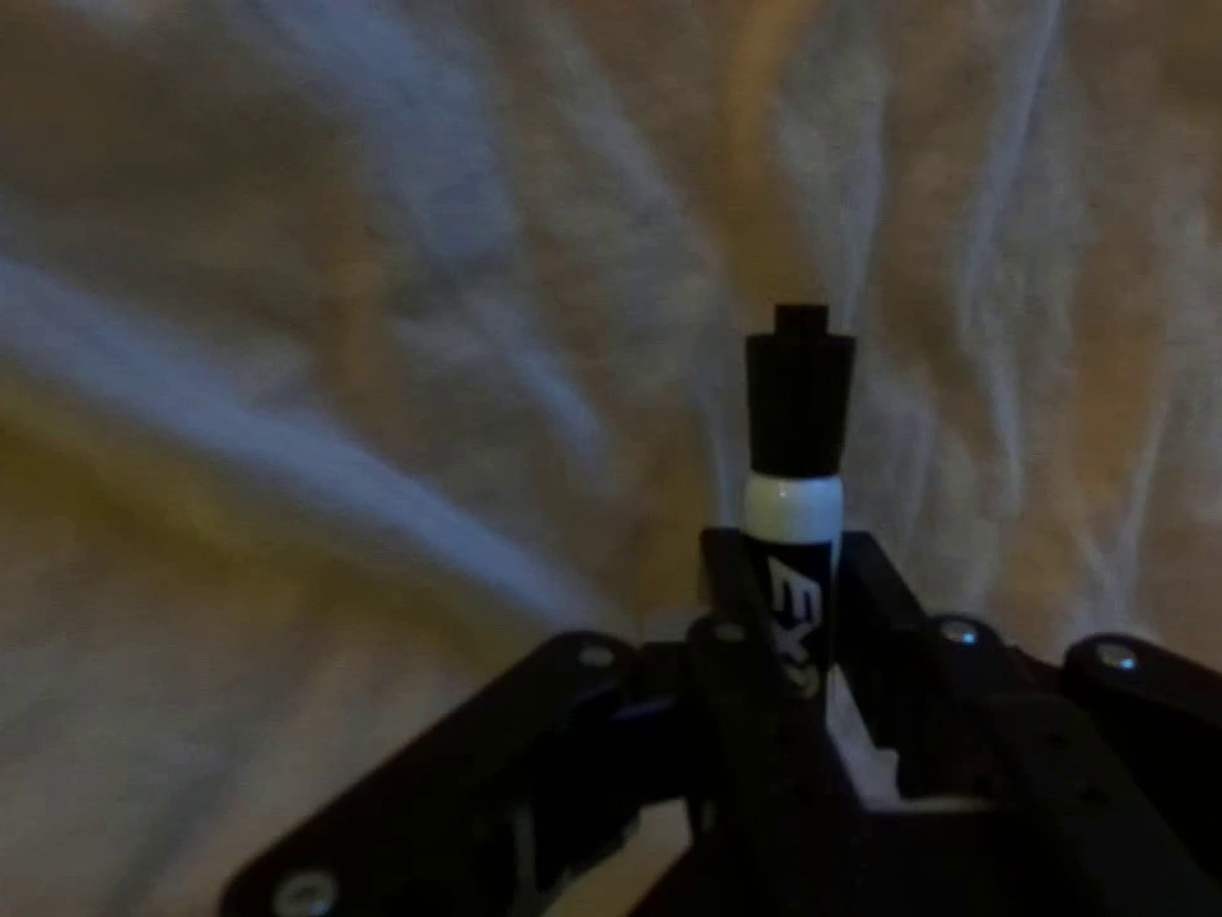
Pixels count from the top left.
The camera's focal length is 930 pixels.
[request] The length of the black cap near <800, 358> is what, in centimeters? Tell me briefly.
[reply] The actual length of the black cap near <800, 358> is close to 2.7 centimeters.
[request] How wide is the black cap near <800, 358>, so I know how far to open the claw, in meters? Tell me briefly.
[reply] Side to side, the width of the black cap near <800, 358> is about 0.015 meters.
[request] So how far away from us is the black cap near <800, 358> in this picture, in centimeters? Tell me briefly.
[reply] Relative to the camera, the black cap near <800, 358> sits at a depth of 14.4 centimeters.
